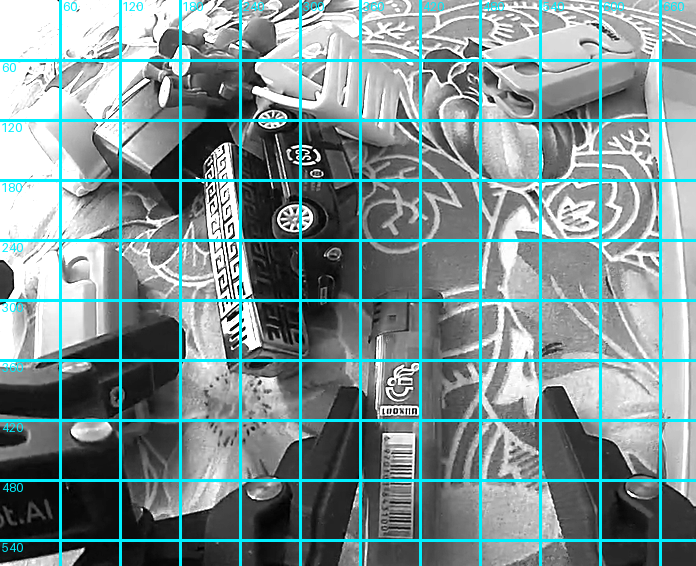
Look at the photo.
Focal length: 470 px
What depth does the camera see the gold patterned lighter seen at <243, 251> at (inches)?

5.2 inches

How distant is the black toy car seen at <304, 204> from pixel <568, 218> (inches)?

3.5 inches

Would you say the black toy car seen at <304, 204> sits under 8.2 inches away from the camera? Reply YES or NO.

YES

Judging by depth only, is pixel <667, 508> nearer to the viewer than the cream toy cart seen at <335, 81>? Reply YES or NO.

YES

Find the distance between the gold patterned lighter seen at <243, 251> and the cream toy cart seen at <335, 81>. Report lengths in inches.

2.3 inches

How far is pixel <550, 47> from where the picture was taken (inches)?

6.7 inches

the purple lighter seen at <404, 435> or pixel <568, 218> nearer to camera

The purple lighter seen at <404, 435>

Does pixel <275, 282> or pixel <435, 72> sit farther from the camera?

Pixel <435, 72>

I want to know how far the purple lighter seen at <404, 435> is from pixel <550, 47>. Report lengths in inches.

6.6 inches

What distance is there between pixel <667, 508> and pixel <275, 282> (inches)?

4.4 inches

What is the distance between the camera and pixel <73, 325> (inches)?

5.1 inches

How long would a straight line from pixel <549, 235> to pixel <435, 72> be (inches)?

4.0 inches

